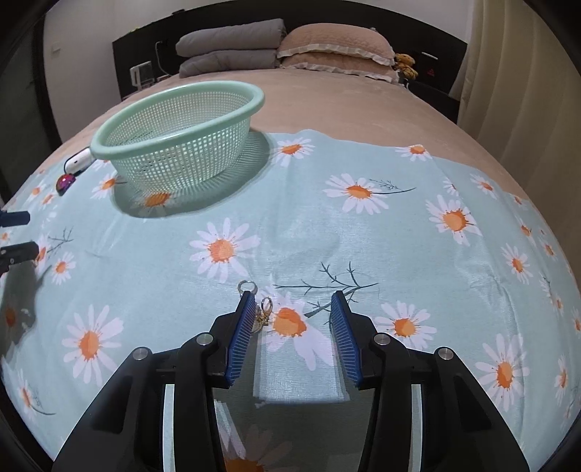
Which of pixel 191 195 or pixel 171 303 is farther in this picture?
pixel 191 195

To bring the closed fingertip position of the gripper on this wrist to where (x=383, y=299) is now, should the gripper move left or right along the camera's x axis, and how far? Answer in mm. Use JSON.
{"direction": "right", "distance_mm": 62}

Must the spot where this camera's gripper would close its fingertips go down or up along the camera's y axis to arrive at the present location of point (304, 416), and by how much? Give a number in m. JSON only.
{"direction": "down", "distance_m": 0.055}

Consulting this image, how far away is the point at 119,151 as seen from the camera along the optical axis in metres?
0.130

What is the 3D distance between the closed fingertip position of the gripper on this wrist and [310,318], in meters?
0.016

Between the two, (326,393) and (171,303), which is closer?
(326,393)

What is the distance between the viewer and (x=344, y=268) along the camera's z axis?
0.511 ft

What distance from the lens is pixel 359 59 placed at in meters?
0.884

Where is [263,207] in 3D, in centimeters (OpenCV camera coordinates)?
(-2.3, -3.0, 19.2)

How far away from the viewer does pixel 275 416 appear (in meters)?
0.090

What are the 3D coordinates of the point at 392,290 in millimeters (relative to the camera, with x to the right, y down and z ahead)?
(72, 34, 142)

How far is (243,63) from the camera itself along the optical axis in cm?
94.1

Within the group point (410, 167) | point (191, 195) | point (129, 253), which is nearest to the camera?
point (129, 253)

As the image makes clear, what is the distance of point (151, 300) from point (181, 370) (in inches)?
3.94

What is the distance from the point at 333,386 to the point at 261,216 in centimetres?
13.9

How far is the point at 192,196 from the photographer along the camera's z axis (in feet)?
0.661

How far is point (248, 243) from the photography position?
6.66 inches

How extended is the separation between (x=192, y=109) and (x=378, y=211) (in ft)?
0.981

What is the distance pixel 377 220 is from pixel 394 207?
2.8 cm

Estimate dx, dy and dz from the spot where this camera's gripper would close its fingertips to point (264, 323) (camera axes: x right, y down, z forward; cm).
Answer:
(-1.7, 1.4, 0.1)

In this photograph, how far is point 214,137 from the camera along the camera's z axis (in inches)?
6.70

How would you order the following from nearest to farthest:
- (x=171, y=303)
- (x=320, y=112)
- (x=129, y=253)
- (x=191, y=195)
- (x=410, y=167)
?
(x=171, y=303), (x=129, y=253), (x=191, y=195), (x=410, y=167), (x=320, y=112)

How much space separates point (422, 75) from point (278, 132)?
1.648 m

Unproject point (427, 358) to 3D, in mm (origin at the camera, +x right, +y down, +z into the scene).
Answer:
(50, 43, 62)

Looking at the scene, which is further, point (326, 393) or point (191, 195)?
point (191, 195)

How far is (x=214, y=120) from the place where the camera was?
15.4cm

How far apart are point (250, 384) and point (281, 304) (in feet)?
0.181
